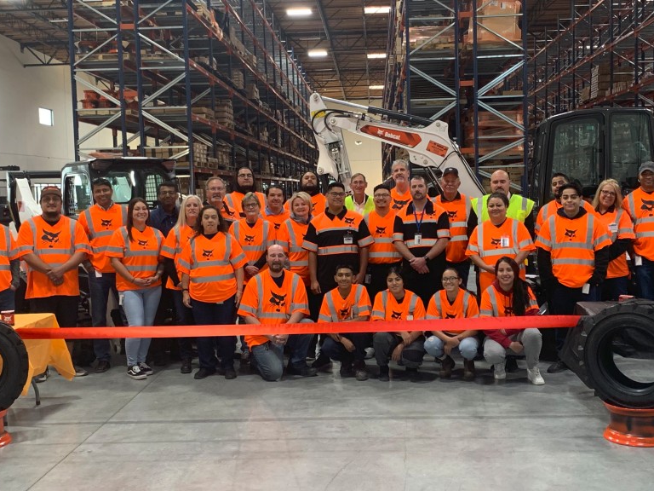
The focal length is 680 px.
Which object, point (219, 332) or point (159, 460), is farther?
point (219, 332)

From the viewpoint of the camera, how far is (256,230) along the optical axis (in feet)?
23.2

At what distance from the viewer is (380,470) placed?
13.5ft

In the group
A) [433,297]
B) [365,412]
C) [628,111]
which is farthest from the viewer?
[628,111]

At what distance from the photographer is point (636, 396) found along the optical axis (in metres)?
4.25

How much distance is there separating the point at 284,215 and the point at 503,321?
3.26m

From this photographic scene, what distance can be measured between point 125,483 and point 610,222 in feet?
15.9

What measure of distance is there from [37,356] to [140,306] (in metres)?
1.32

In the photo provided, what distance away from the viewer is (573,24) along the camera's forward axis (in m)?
21.7

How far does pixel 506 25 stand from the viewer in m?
13.1

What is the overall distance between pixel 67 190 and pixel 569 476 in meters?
7.60

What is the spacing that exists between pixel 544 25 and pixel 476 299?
25664mm

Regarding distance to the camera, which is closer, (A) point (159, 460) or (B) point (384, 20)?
(A) point (159, 460)

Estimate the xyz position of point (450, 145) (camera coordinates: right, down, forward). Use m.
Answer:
(1.77, -1.43, 9.61)

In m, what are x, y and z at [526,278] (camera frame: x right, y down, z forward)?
(2.20, 0.36, 7.34)

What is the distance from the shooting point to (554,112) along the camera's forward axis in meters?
29.2

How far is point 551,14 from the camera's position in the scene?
88.1ft

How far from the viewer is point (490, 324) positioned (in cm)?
520

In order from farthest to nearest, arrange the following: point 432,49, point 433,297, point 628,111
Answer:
point 432,49 > point 628,111 > point 433,297

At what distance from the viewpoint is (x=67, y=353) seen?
5840 mm

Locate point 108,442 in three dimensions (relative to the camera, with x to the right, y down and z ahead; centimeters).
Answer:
(-154, 139, 487)

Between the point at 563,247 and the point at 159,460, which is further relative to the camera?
the point at 563,247

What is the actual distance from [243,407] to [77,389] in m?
1.80
